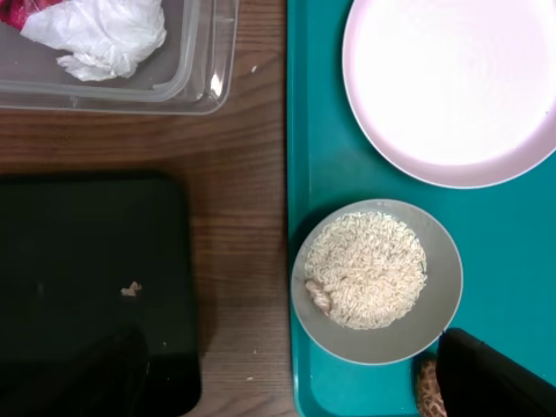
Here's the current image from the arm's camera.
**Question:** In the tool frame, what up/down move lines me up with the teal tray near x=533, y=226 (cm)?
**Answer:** 7.6cm down

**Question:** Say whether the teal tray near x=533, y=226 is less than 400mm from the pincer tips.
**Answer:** yes

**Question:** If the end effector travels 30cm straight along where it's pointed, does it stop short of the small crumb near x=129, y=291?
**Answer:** no

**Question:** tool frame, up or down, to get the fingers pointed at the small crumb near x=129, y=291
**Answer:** down

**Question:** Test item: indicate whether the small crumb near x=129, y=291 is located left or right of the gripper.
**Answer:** left

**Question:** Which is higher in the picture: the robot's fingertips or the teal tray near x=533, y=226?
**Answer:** the teal tray near x=533, y=226

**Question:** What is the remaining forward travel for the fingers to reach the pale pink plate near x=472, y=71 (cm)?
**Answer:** roughly 23.2cm

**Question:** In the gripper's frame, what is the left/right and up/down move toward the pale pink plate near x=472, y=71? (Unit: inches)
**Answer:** 5.3in to the right, 1.6in up

